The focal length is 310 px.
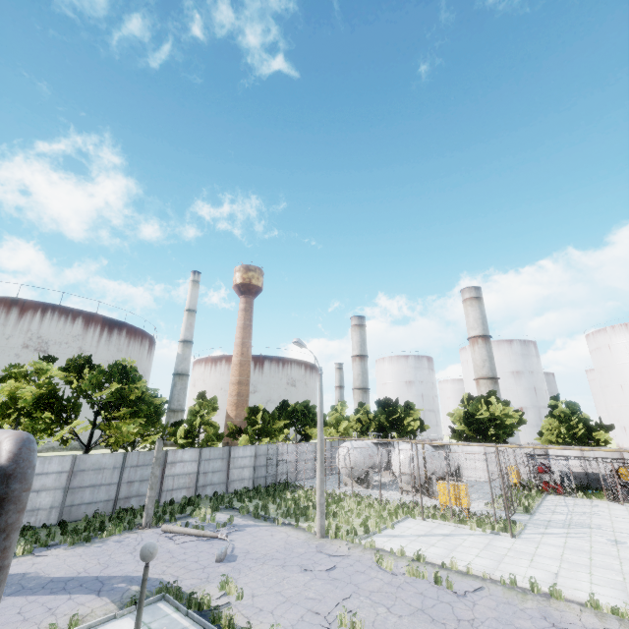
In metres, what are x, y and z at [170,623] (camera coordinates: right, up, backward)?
(-4.25, -9.12, -9.28)

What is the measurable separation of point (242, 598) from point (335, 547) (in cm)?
590

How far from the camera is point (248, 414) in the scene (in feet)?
112

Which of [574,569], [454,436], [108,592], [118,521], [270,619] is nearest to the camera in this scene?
[270,619]

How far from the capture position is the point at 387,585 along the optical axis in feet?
38.1

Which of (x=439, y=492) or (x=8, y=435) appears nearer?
(x=8, y=435)

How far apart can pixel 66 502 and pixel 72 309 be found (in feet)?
226

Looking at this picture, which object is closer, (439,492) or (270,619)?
(270,619)

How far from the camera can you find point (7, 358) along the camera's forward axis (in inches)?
2500

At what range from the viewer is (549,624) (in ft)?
30.7

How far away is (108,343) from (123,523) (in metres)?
72.0

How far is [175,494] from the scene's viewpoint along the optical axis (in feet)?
77.2

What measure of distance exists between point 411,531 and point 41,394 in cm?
2396

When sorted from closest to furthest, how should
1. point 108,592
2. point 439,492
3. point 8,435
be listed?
point 8,435, point 108,592, point 439,492

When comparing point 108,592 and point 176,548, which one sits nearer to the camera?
point 108,592

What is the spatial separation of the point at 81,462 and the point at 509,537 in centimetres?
2521

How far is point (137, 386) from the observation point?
22.4m

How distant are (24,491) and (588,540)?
23892 millimetres

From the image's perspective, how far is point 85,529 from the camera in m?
17.1

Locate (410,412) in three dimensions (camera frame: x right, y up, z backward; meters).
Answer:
(13.49, -13.77, -44.28)

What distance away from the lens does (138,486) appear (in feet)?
71.3

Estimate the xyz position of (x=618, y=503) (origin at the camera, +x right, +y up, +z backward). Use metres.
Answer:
(23.11, -14.37, -23.89)

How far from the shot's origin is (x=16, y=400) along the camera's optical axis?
23109mm
